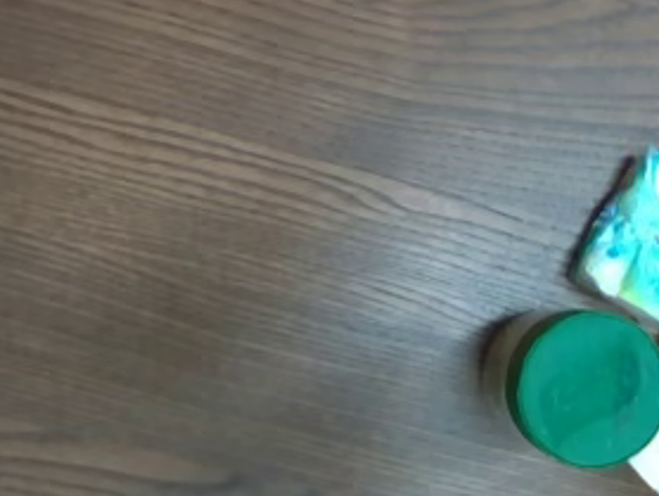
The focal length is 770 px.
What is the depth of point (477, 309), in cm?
39.5
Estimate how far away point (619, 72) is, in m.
0.400
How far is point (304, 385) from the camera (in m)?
0.387
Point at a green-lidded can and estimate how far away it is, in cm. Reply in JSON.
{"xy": [579, 376], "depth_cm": 31.5}
